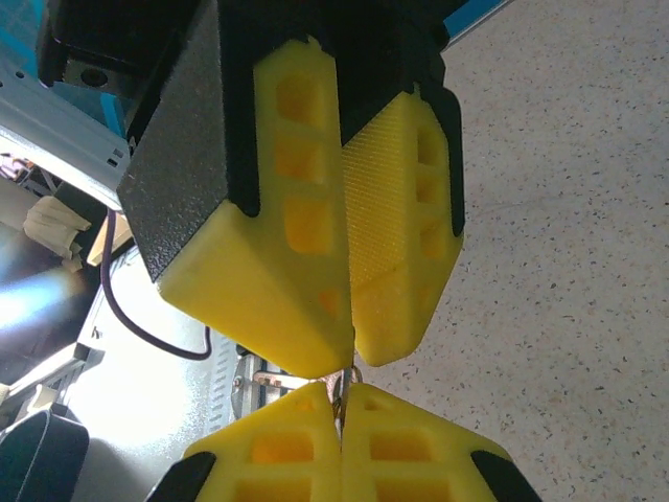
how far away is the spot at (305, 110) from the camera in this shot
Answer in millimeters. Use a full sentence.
Seen from the camera, the spot at (305, 110) lies at a depth of 80 mm.
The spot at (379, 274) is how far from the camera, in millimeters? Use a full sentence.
The camera sees the spot at (379, 274) at a depth of 99 mm.
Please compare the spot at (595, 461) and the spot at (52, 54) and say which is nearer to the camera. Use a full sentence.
Checking the spot at (595, 461) against the spot at (52, 54), the one with less depth is the spot at (52, 54).
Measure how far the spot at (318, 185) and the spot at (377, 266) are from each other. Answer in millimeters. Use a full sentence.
Taking depth into account, the spot at (318, 185) and the spot at (377, 266) are 31 mm apart.
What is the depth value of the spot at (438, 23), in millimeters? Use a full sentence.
The estimated depth of the spot at (438, 23) from the camera is 127 mm.
